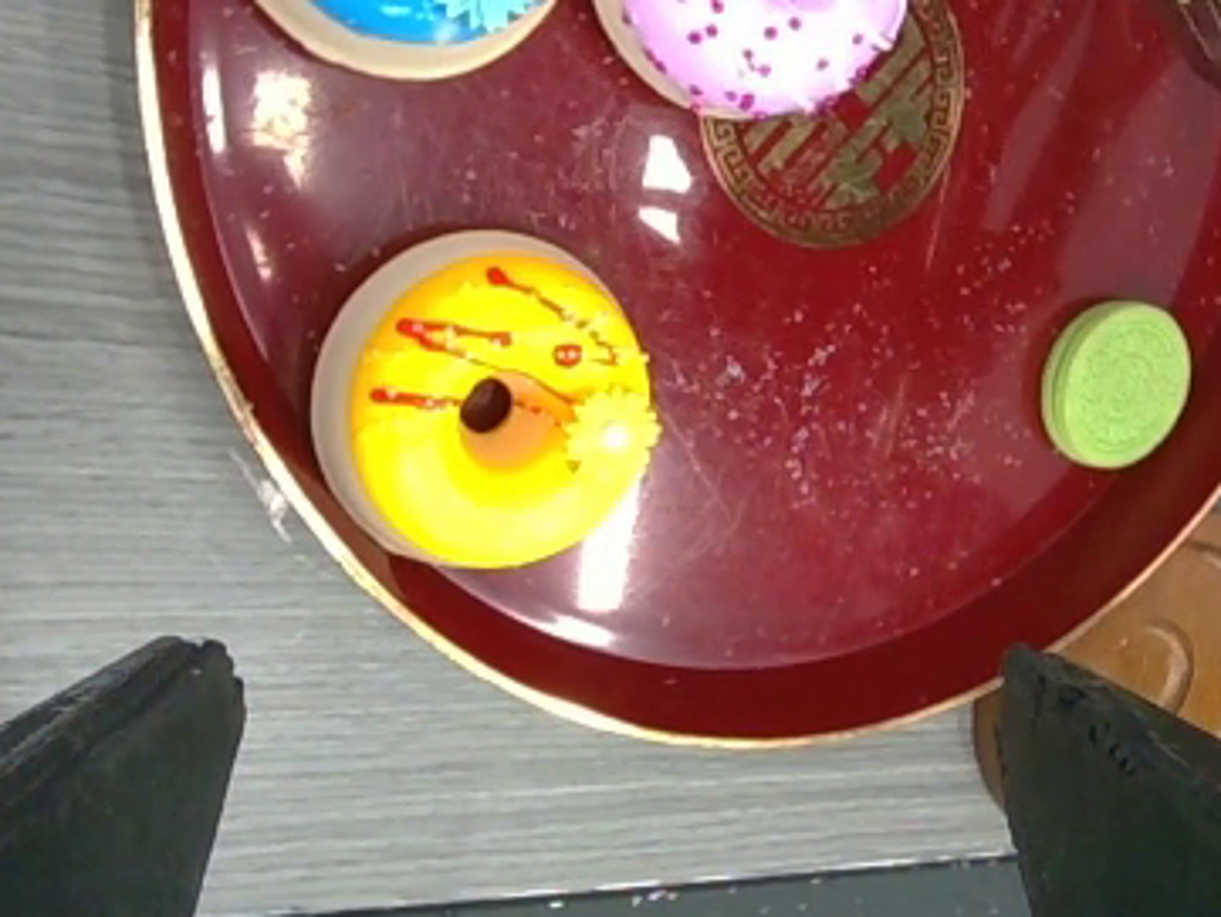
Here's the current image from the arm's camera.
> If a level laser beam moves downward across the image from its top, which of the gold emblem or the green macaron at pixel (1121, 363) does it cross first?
the gold emblem
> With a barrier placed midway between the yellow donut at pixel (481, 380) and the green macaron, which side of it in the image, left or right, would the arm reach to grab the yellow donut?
left
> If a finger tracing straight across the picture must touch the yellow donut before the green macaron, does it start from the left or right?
left
